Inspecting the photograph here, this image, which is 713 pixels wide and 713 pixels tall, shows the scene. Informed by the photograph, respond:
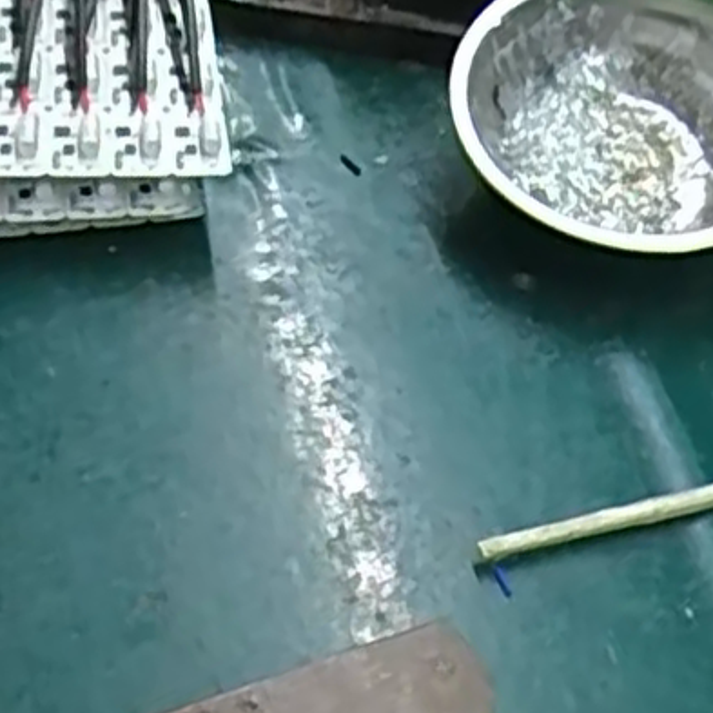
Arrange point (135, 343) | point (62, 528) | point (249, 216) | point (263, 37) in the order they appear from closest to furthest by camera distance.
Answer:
point (62, 528) → point (135, 343) → point (249, 216) → point (263, 37)

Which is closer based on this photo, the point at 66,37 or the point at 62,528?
the point at 62,528

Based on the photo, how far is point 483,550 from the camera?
31.1cm

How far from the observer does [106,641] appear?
285 millimetres

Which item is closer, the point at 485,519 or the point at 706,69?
the point at 485,519

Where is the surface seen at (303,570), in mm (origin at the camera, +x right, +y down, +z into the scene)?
(-15, 59, 307)

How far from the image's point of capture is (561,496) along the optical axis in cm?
33.2

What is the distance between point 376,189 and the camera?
0.41 metres

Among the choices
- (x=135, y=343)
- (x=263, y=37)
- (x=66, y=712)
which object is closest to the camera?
(x=66, y=712)

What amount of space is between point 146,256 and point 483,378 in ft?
0.39

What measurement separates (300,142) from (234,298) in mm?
87

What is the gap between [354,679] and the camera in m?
0.27

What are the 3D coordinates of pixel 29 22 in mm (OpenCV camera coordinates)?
(-115, -117, 387)

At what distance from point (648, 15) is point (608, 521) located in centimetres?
21.0

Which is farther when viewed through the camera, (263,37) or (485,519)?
(263,37)

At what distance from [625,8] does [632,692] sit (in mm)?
259

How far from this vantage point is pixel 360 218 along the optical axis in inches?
15.73

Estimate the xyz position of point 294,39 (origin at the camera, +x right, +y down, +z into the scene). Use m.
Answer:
(-0.026, -0.135, 0.468)

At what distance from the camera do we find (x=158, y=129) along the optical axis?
0.37 m

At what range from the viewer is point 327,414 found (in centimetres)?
34.1

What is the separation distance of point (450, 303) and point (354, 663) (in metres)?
0.14

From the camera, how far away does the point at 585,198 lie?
1.369 feet

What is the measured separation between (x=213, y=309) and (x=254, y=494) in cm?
7.5
